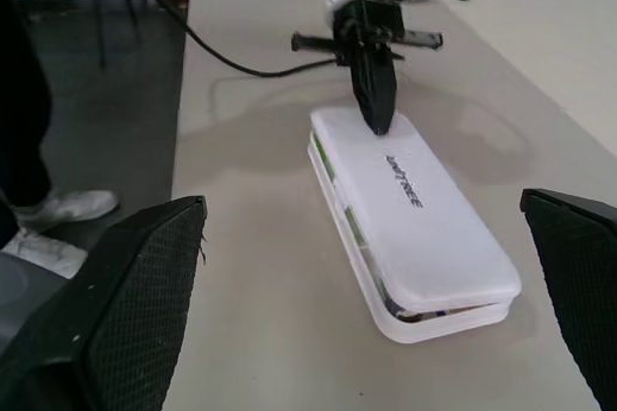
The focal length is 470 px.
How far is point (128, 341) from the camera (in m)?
0.064
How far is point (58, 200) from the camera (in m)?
1.209
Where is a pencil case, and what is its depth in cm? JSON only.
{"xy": [430, 236], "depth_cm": 30.1}
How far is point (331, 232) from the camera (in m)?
0.343
